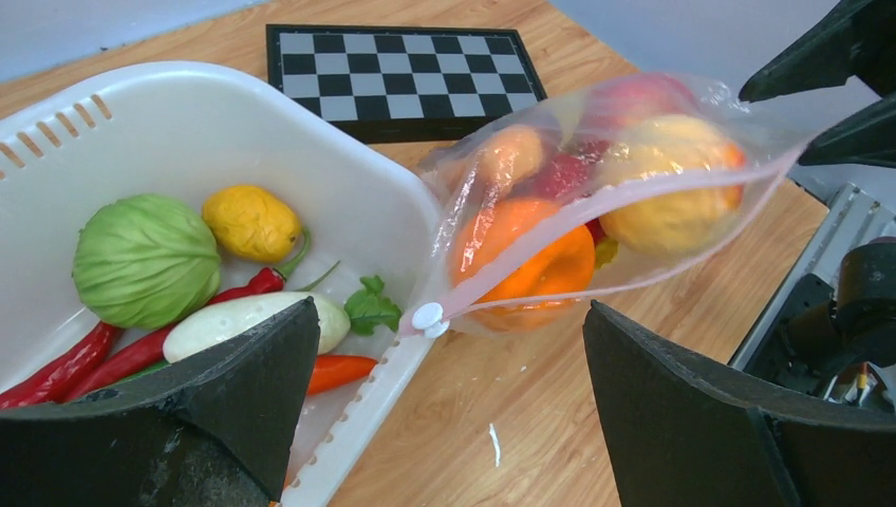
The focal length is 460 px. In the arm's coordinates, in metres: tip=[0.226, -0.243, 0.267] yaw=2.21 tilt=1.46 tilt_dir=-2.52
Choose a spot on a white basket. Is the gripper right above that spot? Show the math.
White basket: at (188, 129)
Where the gripper would land: (404, 451)
Offset right in the image ≈ -0.186 m
Offset up in the image ≈ 0.204 m
Image right, in the arm's axes = (cos(yaw), sin(yaw)) = (cos(2.21), sin(2.21)) = (-0.597, 0.803)
Image up, in the arm's axes = (-sin(yaw), cos(yaw)) = (-0.803, -0.597)
Move = offset right × image right + offset up × image up = -0.186 × (-0.597, 0.803) + 0.204 × (-0.803, -0.597) = (-0.053, -0.271) m
Goal = tip + move = (0.226, -0.243) + (-0.053, -0.271) = (0.173, -0.514) m
Length of the move = √((-0.053)² + (-0.271)²) = 0.276 m
Lined up (within 0.02 m)? 0.276 ≥ 0.02, so no
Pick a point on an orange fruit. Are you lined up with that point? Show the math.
Orange fruit: at (558, 269)
Where the gripper would land: (404, 451)
Offset right in the image ≈ 0.064 m
Offset up in the image ≈ 0.058 m
Image right, in the arm's axes = (cos(yaw), sin(yaw)) = (cos(2.21), sin(2.21)) = (-0.597, 0.803)
Image up, in the arm's axes = (-sin(yaw), cos(yaw)) = (-0.803, -0.597)
Move = offset right × image right + offset up × image up = 0.064 × (-0.597, 0.803) + 0.058 × (-0.803, -0.597) = (-0.085, 0.017) m
Goal = tip + move = (0.226, -0.243) + (-0.085, 0.017) = (0.141, -0.226) m
Length of the move = √((-0.085)² + 0.017²) = 0.087 m
Lined up (within 0.02 m)? 0.087 ≥ 0.02, so no
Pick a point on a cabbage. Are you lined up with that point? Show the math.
Cabbage: at (147, 259)
Where the gripper would land: (404, 451)
Offset right in the image ≈ -0.187 m
Offset up in the image ≈ 0.098 m
Image right, in the arm's axes = (cos(yaw), sin(yaw)) = (cos(2.21), sin(2.21)) = (-0.597, 0.803)
Image up, in the arm's axes = (-sin(yaw), cos(yaw)) = (-0.803, -0.597)
Move = offset right × image right + offset up × image up = -0.187 × (-0.597, 0.803) + 0.098 × (-0.803, -0.597) = (0.033, -0.209) m
Goal = tip + move = (0.226, -0.243) + (0.033, -0.209) = (0.259, -0.452) m
Length of the move = √(0.033² + (-0.209)²) = 0.212 m
Lined up (within 0.02 m)? 0.212 ≥ 0.02, so no
